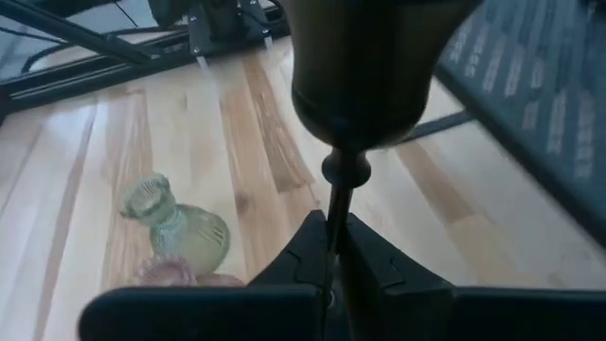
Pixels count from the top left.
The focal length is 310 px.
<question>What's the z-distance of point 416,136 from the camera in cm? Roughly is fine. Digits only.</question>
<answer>33</answer>
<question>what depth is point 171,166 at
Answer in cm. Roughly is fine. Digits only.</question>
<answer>36</answer>
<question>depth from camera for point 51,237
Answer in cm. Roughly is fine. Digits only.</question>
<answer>32</answer>
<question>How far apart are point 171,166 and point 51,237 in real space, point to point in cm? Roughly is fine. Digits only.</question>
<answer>14</answer>
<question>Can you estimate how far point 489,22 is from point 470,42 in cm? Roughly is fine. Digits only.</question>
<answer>3</answer>
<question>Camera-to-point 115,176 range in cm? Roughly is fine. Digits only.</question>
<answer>36</answer>
